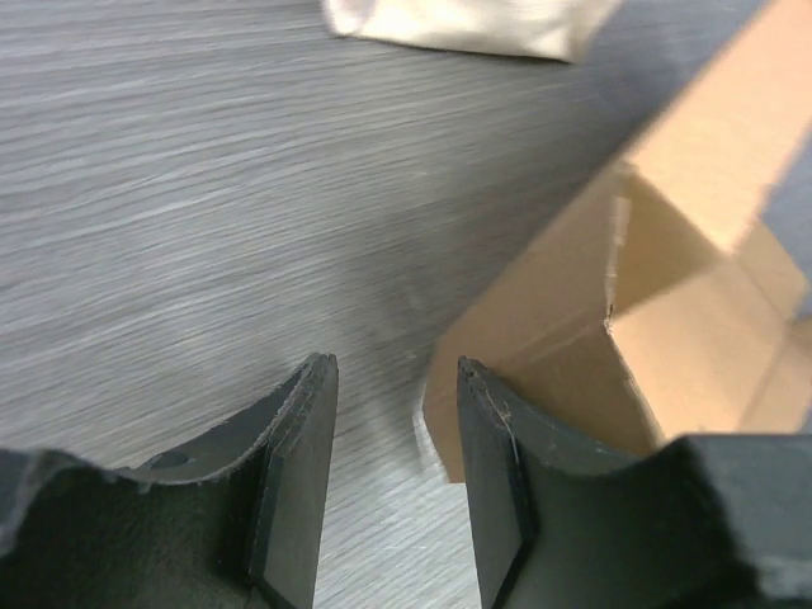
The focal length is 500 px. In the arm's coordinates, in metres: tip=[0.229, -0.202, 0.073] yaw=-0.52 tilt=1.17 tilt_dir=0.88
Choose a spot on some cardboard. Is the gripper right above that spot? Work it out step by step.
Cardboard: pixel (590, 335)
Where the gripper would land: (342, 386)
Gap right in the image ≈ 0.020 m
Gap up in the image ≈ 0.000 m
Image right, in the arm's axes = (cos(yaw), sin(yaw)) = (cos(-0.52), sin(-0.52)) = (0.868, -0.497)
Image up, in the arm's axes = (-sin(yaw), cos(yaw)) = (0.497, 0.868)
Move = gap right * image right + gap up * image up = 0.020 * (0.868, -0.497) + 0.000 * (0.497, 0.868) = (0.017, -0.010) m
New position = tip + move = (0.229, -0.202) + (0.017, -0.010) = (0.246, -0.212) m
Length of the move = sqrt(0.017^2 + (-0.010)^2) = 0.01972 m
Lined up (within 0.02 m)? 0.01972 < 0.02, so yes
